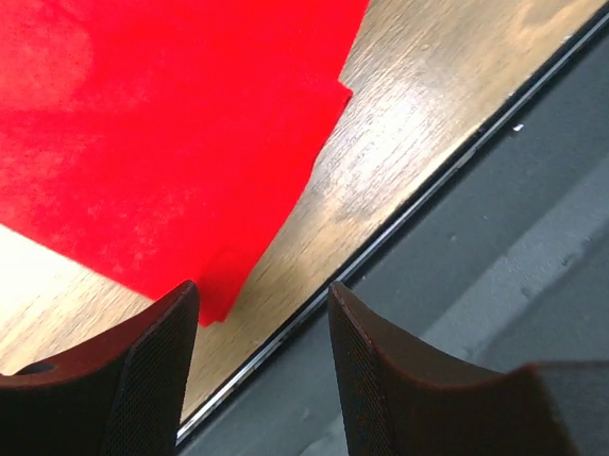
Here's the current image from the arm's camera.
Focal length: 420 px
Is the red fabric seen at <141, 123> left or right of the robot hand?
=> left
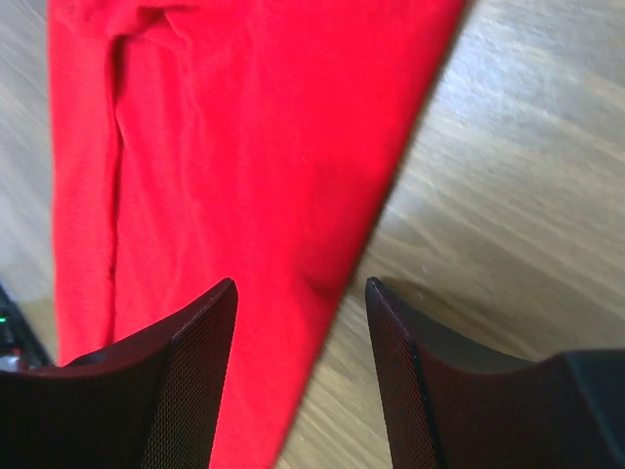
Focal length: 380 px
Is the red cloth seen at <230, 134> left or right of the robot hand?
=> left
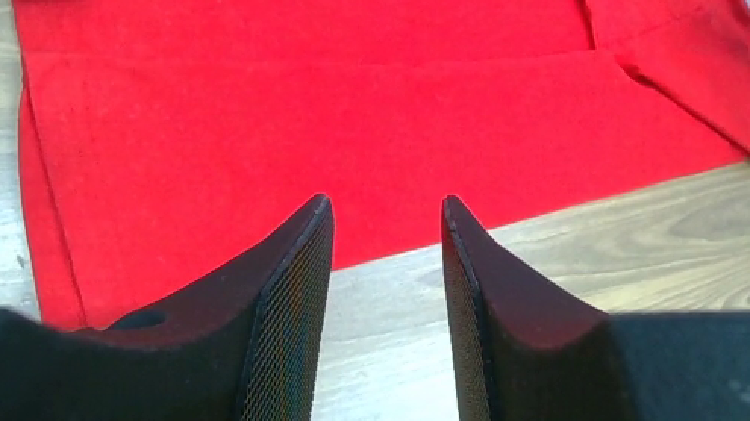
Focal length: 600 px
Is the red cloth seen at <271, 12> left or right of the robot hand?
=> left
